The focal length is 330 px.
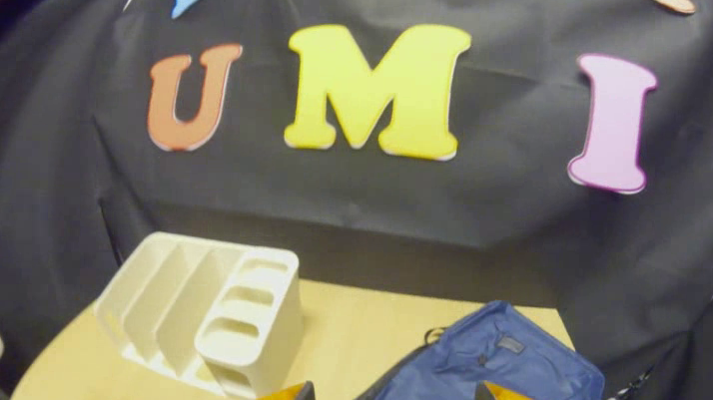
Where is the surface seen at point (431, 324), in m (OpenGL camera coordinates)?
(0.154, -0.286, -0.614)

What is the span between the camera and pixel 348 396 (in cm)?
43.6

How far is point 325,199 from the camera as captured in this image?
693mm

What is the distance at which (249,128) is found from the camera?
0.704 metres

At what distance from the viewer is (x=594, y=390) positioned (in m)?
0.329

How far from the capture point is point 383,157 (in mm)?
637

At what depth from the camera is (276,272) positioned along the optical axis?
512 millimetres

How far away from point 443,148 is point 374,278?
0.360 meters

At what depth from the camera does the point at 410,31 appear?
1.817 ft

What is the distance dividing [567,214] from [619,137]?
0.699 ft

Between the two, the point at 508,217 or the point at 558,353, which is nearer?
the point at 558,353

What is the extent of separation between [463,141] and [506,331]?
0.399 meters

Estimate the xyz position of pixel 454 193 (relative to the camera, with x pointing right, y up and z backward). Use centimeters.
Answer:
(18.4, 2.0, -60.6)

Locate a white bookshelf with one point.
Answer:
[205,312]

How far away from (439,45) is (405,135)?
215 mm

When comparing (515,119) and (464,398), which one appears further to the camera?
(515,119)

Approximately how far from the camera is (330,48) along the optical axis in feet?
1.989

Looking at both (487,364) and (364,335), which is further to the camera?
(364,335)
